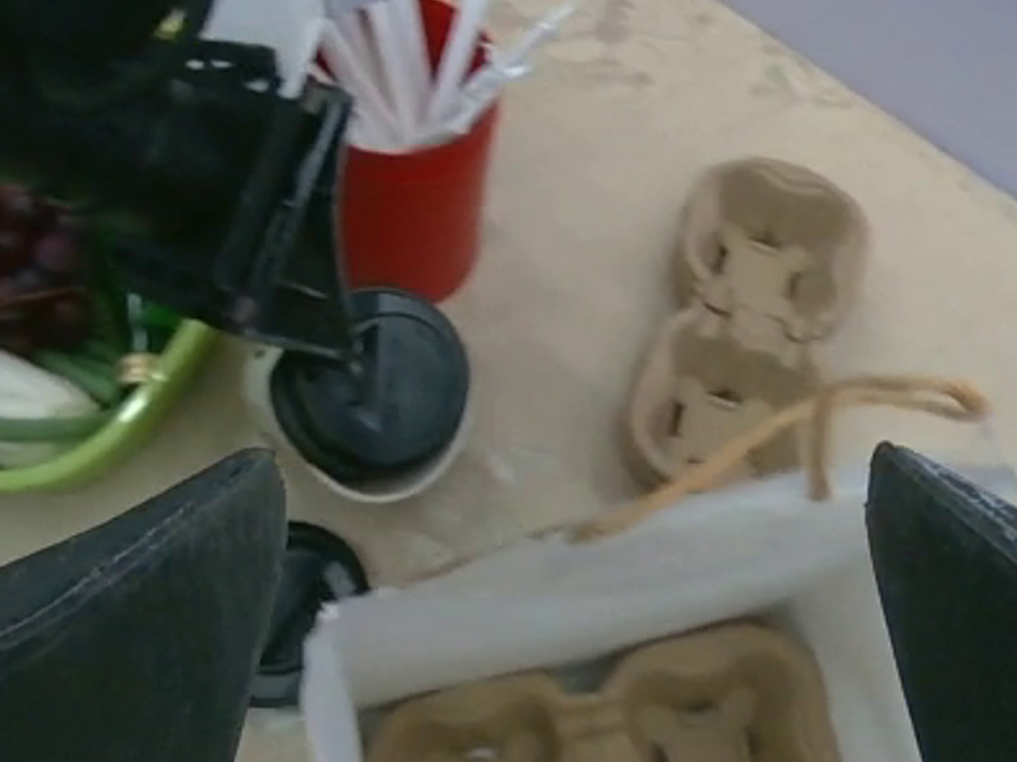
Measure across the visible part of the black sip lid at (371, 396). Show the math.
Physical size ≈ 8.5 cm
Endpoints: (307, 457), (449, 325)
Size in pixels = √((449 − 307)² + (457 − 325)²) = 194 px
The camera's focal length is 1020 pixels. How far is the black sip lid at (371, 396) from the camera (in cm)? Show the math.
Depth = focal length × physical size ÷ size in pixels = 1020 × 8.5 ÷ 194 = 44.7 cm
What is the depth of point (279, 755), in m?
0.484
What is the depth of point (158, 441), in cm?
54.2
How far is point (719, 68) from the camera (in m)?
0.727
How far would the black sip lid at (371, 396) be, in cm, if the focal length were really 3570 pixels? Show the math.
Depth = focal length × physical size ÷ size in pixels = 3570 × 8.5 ÷ 194 = 156.4 cm
